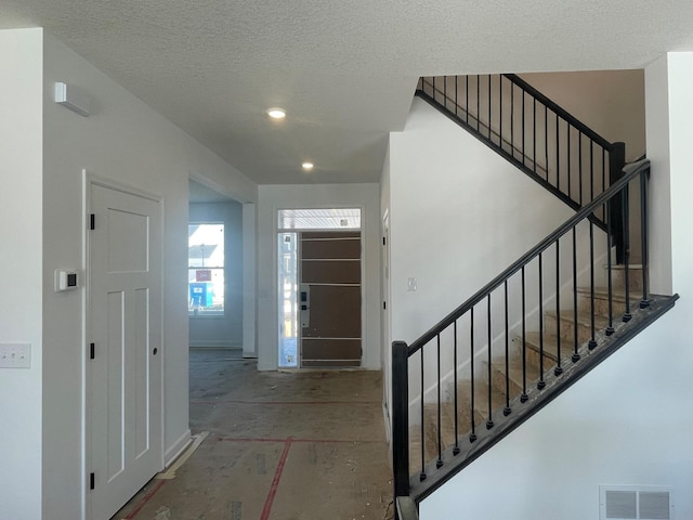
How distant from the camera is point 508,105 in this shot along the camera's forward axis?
3.77 meters

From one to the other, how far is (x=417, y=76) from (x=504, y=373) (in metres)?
2.06

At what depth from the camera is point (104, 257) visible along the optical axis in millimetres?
2340

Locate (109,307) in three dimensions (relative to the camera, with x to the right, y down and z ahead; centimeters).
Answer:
(-141, 28, 239)

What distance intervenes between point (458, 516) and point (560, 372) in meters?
0.95

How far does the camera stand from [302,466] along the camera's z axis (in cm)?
303

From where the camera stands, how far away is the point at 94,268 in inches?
88.6

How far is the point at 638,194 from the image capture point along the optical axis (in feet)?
11.5

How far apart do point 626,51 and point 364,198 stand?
3752mm

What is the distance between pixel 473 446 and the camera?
2.14 meters

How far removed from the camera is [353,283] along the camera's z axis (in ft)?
19.0

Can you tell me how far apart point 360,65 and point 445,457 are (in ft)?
7.27

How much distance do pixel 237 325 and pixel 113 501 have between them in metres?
4.89

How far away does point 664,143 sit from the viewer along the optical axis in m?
2.26

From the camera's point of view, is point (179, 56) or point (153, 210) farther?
point (153, 210)

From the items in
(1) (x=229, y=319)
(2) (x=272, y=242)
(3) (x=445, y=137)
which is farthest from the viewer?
(1) (x=229, y=319)

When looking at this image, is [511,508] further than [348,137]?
No

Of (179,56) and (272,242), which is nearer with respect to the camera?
(179,56)

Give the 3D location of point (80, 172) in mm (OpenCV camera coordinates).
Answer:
(-1413, -463, 2131)

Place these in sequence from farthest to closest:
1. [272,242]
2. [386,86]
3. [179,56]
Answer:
[272,242] > [386,86] > [179,56]

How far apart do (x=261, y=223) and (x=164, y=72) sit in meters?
3.52

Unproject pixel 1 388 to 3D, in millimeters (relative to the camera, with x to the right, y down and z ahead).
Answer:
(-1611, 600, 1873)

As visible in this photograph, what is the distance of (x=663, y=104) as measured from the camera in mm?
2270
